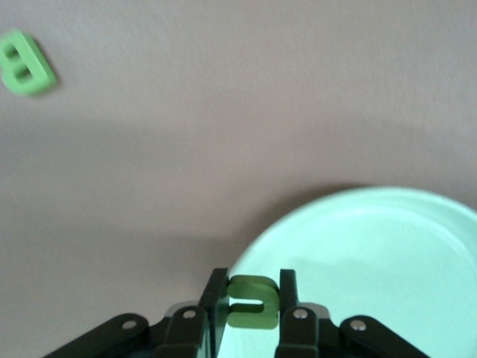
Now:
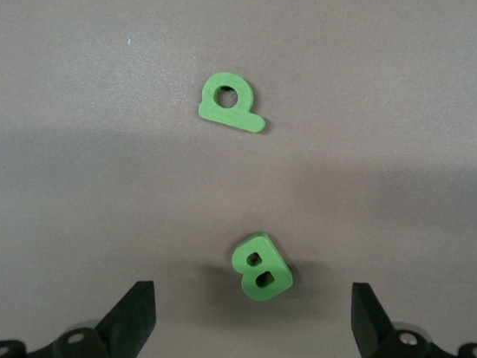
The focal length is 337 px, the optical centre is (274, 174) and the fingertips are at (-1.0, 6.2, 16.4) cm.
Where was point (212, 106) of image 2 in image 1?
out of view
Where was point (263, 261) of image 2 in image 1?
[22, 58]
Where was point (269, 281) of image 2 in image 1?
[28, 78]
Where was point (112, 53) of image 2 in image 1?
out of view
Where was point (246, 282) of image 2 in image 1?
[5, 74]
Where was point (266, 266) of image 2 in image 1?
[24, 62]
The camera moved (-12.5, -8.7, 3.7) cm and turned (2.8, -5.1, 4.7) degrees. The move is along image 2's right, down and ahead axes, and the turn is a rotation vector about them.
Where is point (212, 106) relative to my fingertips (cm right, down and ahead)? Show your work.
In image 1: out of view, so can't triangulate
Estimated depth ~ 16.1 cm
Right of the camera = (x - centre x) * depth / focal length = (212 - 274) * 16.1 / 337 = -3.0 cm
Down from the camera = (y - centre y) * depth / focal length = (106 - 174) * 16.1 / 337 = -3.2 cm
Offset = (right, down, depth) - fingertips = (-3.0, -3.2, 16.1) - (-1.0, 6.2, 16.4) = (-2.0, -9.4, -0.3) cm
Would the fingertips close on that exact spot? no
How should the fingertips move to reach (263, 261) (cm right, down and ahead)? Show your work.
In image 1: (22, 58)
Lens distortion: small
With the camera's turn undone = (22, 58) rotated by (-2.8, 5.1, -4.7) degrees = (62, 101)
Shift in x = 62 - 263 = -201 px
Pixels from centre = 62 - 274 = -212 px
Depth = (focal length * move right - pixels from centre * move ahead) / shift = (337 * (-12.5) - (-212) * 3.7) / (-201) = (-4212.5 - (-784.4)) / (-201) = -3428.1 / (-201) = 17.1 cm
Right of the camera = (x - centre x) * depth / focal length = (263 - 274) * 17.1 / 337 = -0.6 cm
Down from the camera = (y - centre y) * depth / focal length = (261 - 174) * 17.1 / 337 = 4.4 cm
Offset = (right, down, depth) - fingertips = (-0.6, 4.4, 17.1) - (-1.0, 6.2, 16.4) = (0.4, -1.8, 0.7) cm
Would the fingertips close on that exact spot? maybe
